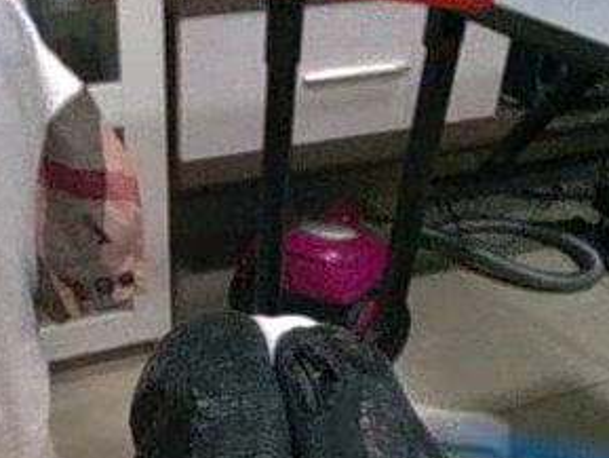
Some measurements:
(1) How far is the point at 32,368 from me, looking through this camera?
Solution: Approx. 0.526 m.
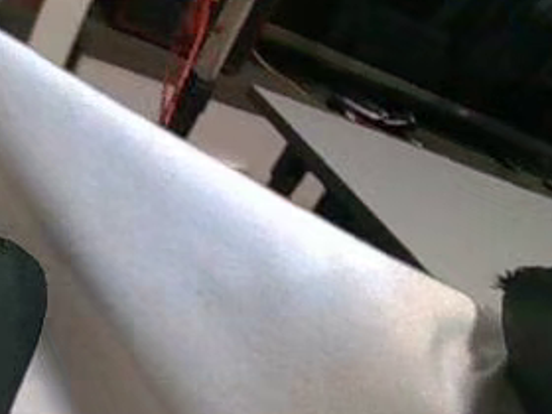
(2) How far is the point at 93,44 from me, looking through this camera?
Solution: Approx. 0.984 m.
